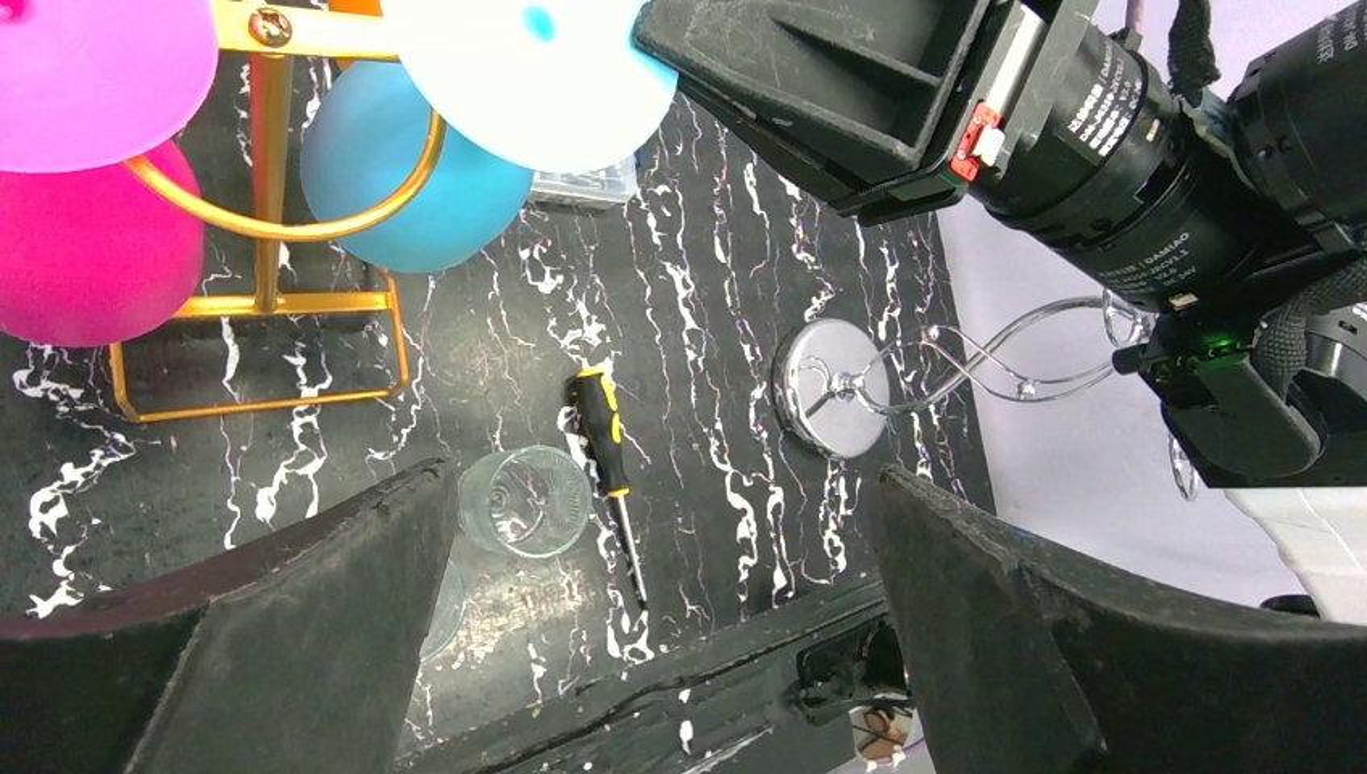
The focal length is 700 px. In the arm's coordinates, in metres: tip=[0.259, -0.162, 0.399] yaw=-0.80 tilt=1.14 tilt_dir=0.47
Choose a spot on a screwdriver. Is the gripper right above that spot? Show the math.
Screwdriver: pixel (595, 391)
Where the gripper would land: (357, 500)
Offset right in the image ≈ 0.164 m
Offset up in the image ≈ 0.087 m
Image right, in the arm's axes = (cos(yaw), sin(yaw)) = (cos(-0.80), sin(-0.80)) = (0.697, -0.717)
Image up, in the arm's axes = (-sin(yaw), cos(yaw)) = (0.717, 0.697)
Move = offset right · image right + offset up · image up = 0.164 · (0.697, -0.717) + 0.087 · (0.717, 0.697) = (0.177, -0.057) m
New position = tip + move = (0.259, -0.162) + (0.177, -0.057) = (0.436, -0.219) m
Length of the move = √(0.177² + (-0.057)²) = 0.186 m
Lined up (within 0.02 m)? 0.186 ≥ 0.02, so no
